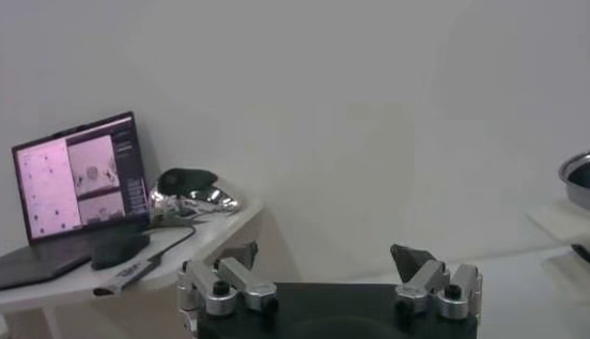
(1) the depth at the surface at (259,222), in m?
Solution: Close to 0.793 m.
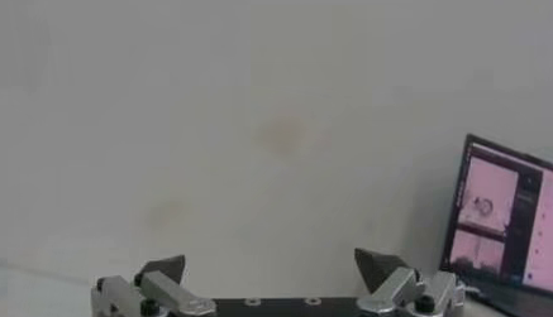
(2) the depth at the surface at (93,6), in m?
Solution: Close to 0.656 m.
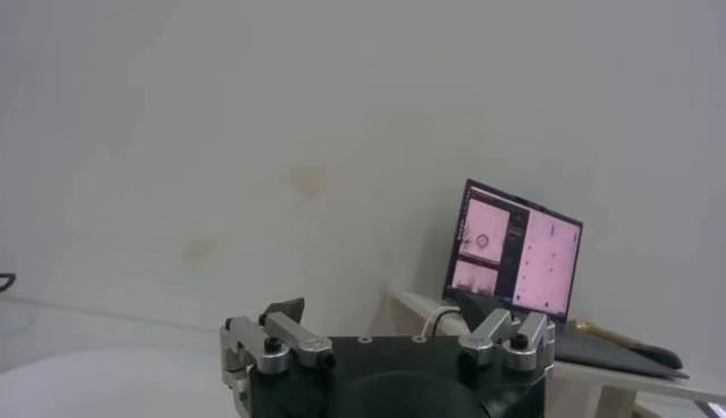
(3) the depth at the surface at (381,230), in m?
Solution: Close to 0.812 m.
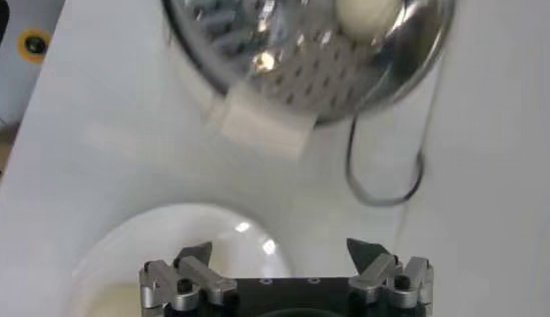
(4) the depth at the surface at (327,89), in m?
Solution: Close to 0.379 m.
